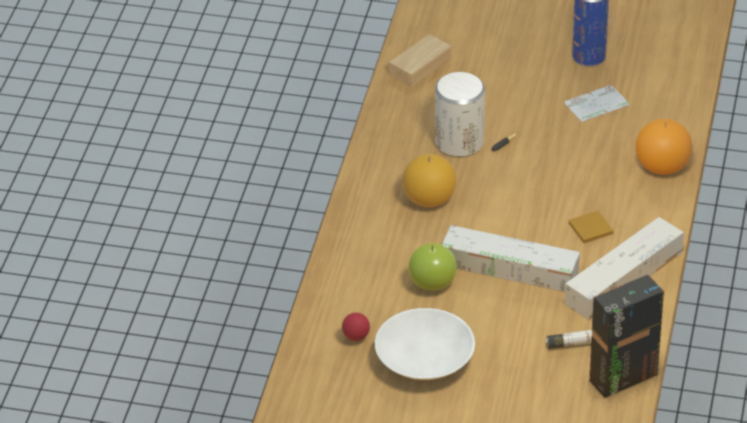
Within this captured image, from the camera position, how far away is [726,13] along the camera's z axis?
14.173ft

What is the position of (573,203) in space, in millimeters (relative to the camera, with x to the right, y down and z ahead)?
(294, -12, 3985)

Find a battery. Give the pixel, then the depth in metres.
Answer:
(568,339), 3.749 metres

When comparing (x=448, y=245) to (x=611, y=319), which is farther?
(x=448, y=245)

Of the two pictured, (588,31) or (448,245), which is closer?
(448,245)

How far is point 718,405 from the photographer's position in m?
4.817

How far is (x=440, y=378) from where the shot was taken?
371.8 cm

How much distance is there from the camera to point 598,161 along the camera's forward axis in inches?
159.62

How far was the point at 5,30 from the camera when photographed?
18.593 feet

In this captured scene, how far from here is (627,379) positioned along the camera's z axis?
3.685 m

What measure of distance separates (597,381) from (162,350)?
143.8cm

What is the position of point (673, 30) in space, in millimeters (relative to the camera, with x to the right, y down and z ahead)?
(475, -287, 4290)

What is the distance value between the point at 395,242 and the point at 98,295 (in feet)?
4.136

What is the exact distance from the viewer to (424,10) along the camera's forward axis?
4.340 m

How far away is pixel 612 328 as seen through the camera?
360.0cm

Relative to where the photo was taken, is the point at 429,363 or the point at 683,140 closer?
the point at 429,363

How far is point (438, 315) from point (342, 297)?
15.1cm

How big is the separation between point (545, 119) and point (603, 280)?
41.2 cm
